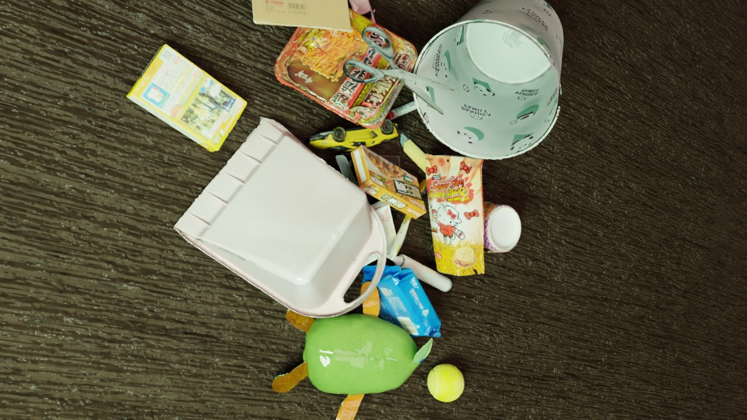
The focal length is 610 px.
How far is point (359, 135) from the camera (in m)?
0.969
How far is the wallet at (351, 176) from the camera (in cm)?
103.6
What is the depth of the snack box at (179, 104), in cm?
86.2
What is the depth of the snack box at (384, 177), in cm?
99.4
